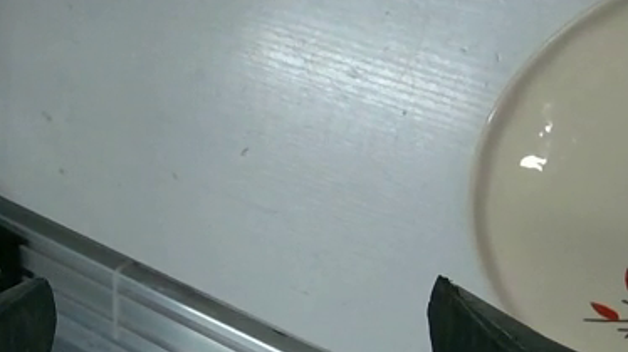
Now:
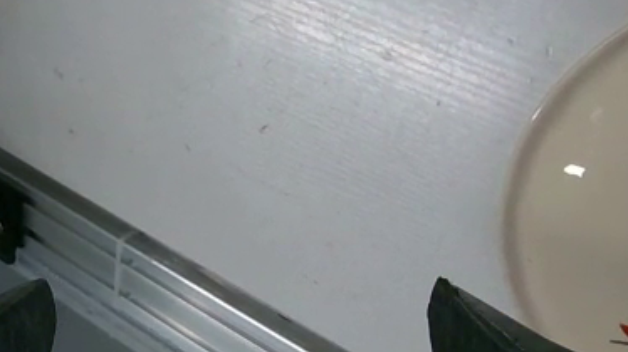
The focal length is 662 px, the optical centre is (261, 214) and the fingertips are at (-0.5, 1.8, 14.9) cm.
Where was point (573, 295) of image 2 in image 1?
[545, 280]
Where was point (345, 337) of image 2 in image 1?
[337, 344]
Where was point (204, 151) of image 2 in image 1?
[190, 178]
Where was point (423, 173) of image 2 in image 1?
[397, 179]
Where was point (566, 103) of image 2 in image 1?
[518, 102]
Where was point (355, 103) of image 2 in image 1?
[328, 119]
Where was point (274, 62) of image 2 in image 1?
[249, 89]
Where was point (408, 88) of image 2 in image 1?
[375, 101]
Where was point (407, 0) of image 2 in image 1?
[366, 21]
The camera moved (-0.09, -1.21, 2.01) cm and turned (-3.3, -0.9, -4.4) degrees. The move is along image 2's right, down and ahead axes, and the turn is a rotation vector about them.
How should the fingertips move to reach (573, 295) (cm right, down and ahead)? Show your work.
Match in image 1: (545, 280)
Lens distortion: small
Without the rotation = (545, 280) rotated by (3.3, 0.9, 4.4) degrees = (551, 264)
Parallax in y = 264 - 295 = -31 px
Pixels from centre = 264 - 214 = 50 px
Depth = (focal length · move down - pixels from centre · move ahead) / parallax = (662 · (-1.21) - 50 · 2.01) / (-31) = (-801.02 - 100.5) / (-31) = -901.52 / (-31) = 29.1 cm
Right of the camera = (x - centre x) · depth / focal length = (573 - 261) · 29.1 / 662 = 13.7 cm
Down from the camera = (y - centre y) · depth / focal length = (295 - 214) · 29.1 / 662 = 3.6 cm
From the fingertips = (right, down, depth) - fingertips = (13.7, 3.6, 29.1) - (-0.5, 1.8, 14.9) = (14.2, 1.8, 14.2) cm
Between the fingers? no
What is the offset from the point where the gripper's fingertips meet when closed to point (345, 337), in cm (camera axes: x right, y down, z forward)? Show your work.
Match in image 1: (337, 344)
Lens distortion: small
Without the rotation = (337, 344) rotated by (3.3, 0.9, 4.4) degrees = (338, 311)
Parallax in y = 311 - 337 = -26 px
Pixels from centre = 311 - 214 = 97 px
Depth = (focal length · move down - pixels from centre · move ahead) / parallax = (662 · (-1.21) - 97 · 2.01) / (-26) = (-801.02 - 194.97) / (-26) = -995.99 / (-26) = 38.3 cm
Right of the camera = (x - centre x) · depth / focal length = (345 - 261) · 38.3 / 662 = 4.9 cm
Down from the camera = (y - centre y) · depth / focal length = (337 - 214) · 38.3 / 662 = 7.1 cm
From the fingertips = (right, down, depth) - fingertips = (4.9, 7.1, 38.3) - (-0.5, 1.8, 14.9) = (5.4, 5.3, 23.4) cm
Between the fingers? no
